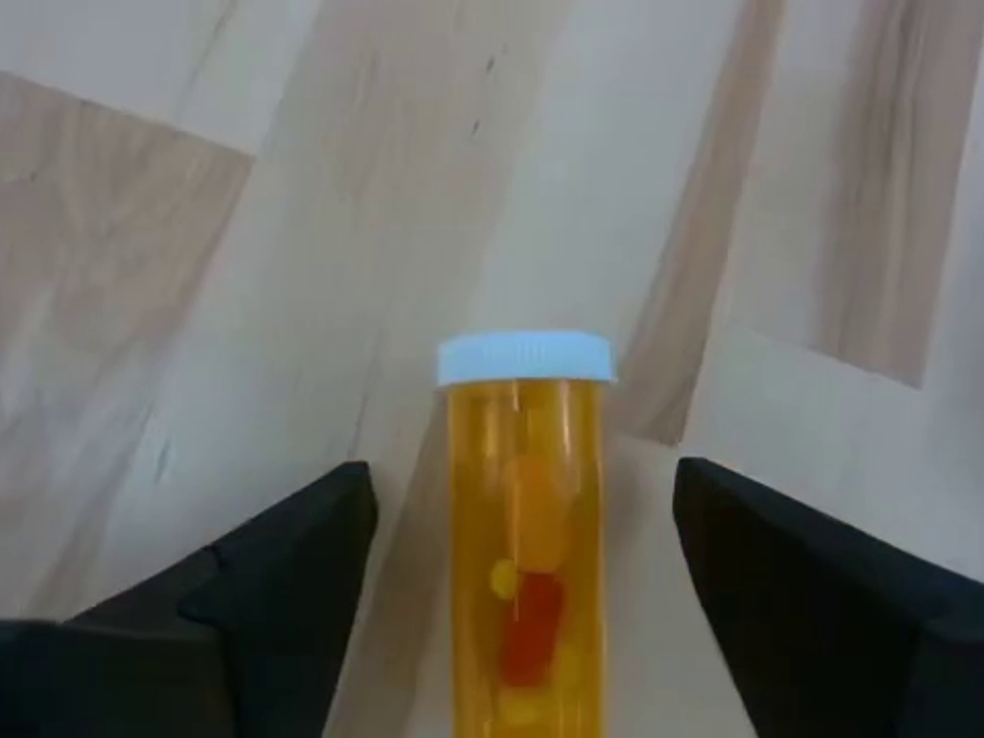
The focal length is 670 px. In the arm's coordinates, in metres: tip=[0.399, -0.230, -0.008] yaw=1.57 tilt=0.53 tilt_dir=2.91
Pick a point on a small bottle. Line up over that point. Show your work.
Small bottle: pixel (523, 380)
Going straight down, the gripper lands at: (517, 491)
Error right in the picture ≈ -0.003 m
Error up in the picture ≈ 0.015 m
Picture right, in the arm's axes = (cos(yaw), sin(yaw)) = (cos(1.57), sin(1.57)) = (0.001, 1.000)
Picture up, in the arm's axes = (-sin(yaw), cos(yaw)) = (-1.000, 0.001)
Move = error right × picture right + error up × picture up = -0.003 × (0.001, 1.000) + 0.015 × (-1.000, 0.001) = (-0.015, -0.003) m
Target = tip + move = (0.399, -0.230) + (-0.015, -0.003) = (0.384, -0.233) m
Length of the move = √((-0.015)² + (-0.003)²) = 0.015 m
Already lined up (within 0.02 m)? 0.015 < 0.02, so yes
